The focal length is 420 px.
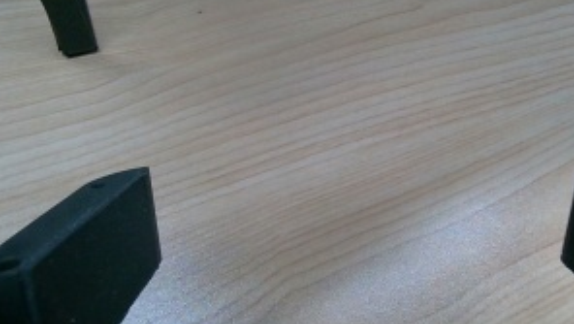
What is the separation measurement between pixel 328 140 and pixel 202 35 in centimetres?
13.0

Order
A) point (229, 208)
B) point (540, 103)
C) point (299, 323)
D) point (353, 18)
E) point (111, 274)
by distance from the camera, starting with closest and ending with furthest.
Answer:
1. point (111, 274)
2. point (299, 323)
3. point (229, 208)
4. point (540, 103)
5. point (353, 18)

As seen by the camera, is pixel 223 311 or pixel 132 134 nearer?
pixel 223 311

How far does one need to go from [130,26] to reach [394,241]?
23.9 centimetres

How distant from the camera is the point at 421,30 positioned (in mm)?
297

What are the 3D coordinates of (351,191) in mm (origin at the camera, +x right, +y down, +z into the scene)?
(32, 14, 207)

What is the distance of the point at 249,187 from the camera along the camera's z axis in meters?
0.21

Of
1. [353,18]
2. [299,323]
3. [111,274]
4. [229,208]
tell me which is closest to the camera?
[111,274]

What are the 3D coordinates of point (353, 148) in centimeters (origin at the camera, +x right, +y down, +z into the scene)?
(3.6, -0.7, 22.5)

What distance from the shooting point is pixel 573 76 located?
0.26 m

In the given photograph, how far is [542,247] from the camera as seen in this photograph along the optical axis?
0.18m

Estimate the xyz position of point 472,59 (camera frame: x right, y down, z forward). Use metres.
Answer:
(0.125, -0.069, 0.274)

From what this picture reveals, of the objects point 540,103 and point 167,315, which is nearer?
point 167,315

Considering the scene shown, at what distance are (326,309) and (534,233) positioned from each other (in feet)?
0.34

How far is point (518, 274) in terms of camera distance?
17.5 cm

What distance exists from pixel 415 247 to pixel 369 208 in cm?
2.8

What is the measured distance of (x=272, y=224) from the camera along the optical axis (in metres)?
0.20

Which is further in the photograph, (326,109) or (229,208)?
(326,109)

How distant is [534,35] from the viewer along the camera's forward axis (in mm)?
290

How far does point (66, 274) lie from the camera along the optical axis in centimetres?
6.6

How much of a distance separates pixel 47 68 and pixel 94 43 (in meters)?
0.03

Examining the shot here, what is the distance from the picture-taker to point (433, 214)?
0.20 metres

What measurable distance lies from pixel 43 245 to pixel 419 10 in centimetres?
31.3
